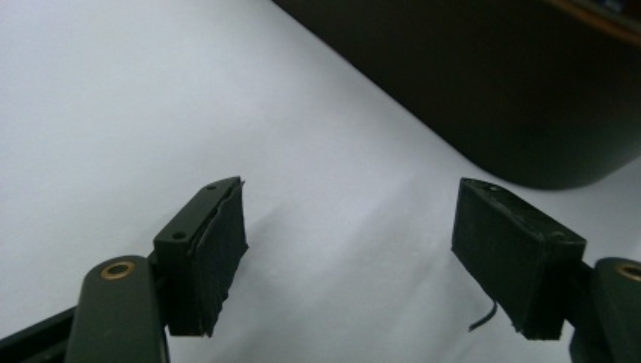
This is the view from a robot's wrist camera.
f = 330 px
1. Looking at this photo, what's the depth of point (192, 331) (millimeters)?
66
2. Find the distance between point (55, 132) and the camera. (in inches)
5.1
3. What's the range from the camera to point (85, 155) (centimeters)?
12.5
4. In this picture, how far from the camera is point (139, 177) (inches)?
4.8
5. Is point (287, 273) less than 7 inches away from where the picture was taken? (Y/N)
Y.
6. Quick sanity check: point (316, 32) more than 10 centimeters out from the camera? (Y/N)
Y.
